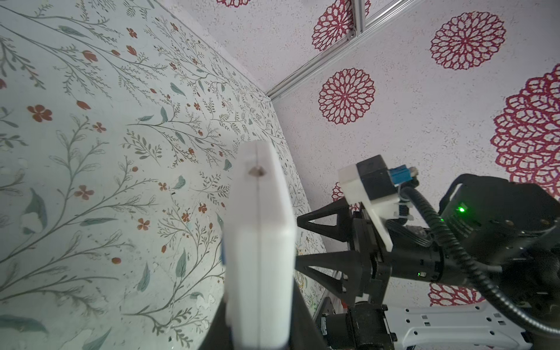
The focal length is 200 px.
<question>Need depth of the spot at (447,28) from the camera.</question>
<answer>0.619 m</answer>
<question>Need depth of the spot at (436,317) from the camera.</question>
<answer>0.366 m</answer>
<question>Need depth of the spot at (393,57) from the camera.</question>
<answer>0.693 m</answer>
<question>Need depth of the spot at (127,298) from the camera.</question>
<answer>0.187 m</answer>
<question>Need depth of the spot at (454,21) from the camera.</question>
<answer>0.611 m</answer>
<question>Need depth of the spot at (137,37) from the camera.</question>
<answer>0.329 m</answer>
